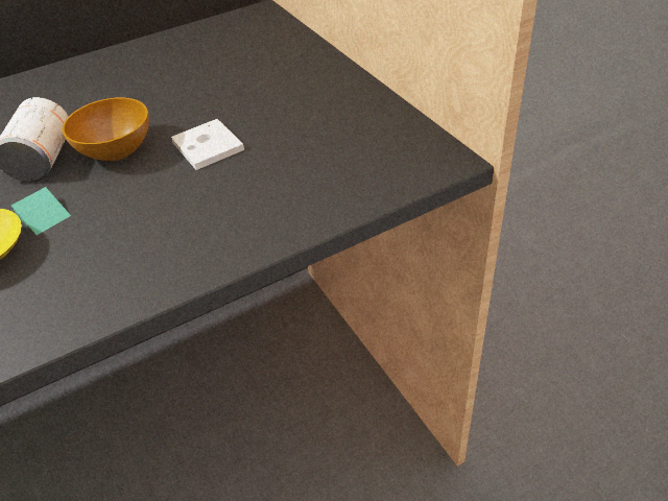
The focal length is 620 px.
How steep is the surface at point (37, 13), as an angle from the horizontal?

About 90°

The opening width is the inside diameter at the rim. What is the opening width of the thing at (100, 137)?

About 11.3 cm

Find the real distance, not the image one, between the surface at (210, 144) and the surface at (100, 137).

About 17.3 cm

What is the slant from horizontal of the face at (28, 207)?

About 22°

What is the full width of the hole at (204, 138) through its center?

About 2.2 cm

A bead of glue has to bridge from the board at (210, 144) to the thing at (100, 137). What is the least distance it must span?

About 3.4 cm

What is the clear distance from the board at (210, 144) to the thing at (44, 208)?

About 17.4 cm

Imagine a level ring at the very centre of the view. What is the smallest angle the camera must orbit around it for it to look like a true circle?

About 46°

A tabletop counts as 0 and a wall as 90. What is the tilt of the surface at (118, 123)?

About 50°

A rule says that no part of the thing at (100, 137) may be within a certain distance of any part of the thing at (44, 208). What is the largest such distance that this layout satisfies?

About 6.8 cm

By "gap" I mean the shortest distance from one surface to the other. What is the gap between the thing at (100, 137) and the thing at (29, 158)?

About 1.2 cm

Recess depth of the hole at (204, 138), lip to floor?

About 1.0 cm

